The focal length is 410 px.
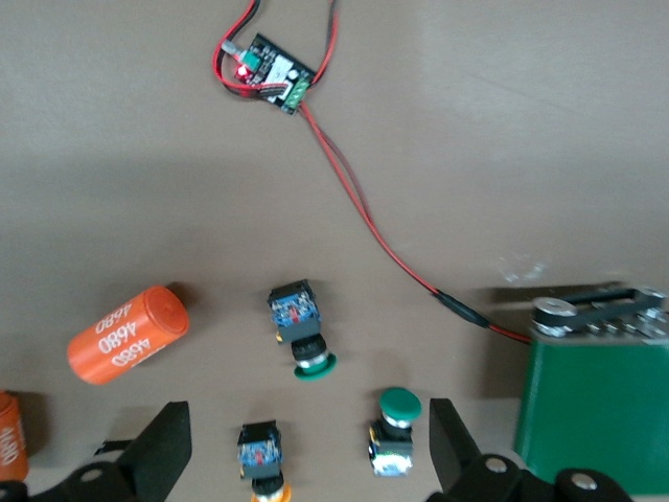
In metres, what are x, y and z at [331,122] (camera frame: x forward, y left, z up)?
(0.307, 0.004, 0.101)

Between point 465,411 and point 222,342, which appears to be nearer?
point 222,342

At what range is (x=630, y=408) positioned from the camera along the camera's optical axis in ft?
1.05

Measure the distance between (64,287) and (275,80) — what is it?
0.795 feet

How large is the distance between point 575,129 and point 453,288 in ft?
0.53

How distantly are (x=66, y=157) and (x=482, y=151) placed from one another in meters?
0.32

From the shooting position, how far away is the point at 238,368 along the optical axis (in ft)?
1.21

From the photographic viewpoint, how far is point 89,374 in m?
0.31

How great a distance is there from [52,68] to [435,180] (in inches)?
11.50

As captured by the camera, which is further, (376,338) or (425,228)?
(376,338)

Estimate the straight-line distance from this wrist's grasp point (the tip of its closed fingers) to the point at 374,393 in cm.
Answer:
23.6

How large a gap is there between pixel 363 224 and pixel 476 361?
172 mm

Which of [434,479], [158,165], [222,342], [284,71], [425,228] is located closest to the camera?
[284,71]

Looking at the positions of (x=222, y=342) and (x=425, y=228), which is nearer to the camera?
(x=425, y=228)

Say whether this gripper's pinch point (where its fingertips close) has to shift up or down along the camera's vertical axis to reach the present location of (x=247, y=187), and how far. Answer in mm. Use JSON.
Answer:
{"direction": "up", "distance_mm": 116}

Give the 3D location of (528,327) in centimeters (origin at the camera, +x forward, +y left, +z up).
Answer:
(37.1, -17.5, -6.7)

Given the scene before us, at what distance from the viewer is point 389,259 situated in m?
0.34

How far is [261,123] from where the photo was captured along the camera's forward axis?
0.30 metres

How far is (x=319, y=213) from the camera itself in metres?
0.33

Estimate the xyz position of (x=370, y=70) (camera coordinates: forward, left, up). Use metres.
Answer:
(0.298, -0.024, 0.136)

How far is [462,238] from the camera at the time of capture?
0.34 metres

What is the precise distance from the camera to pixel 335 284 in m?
0.35

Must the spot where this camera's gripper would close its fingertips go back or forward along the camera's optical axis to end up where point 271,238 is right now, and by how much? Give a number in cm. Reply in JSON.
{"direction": "forward", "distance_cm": 16.8}

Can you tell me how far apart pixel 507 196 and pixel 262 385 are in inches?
10.74

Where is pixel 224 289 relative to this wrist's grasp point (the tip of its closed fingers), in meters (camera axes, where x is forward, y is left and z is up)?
(0.179, 0.086, 0.034)

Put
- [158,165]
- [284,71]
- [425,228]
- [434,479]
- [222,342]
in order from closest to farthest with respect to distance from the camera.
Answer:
[284,71], [158,165], [425,228], [222,342], [434,479]

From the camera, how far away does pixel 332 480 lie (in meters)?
0.41
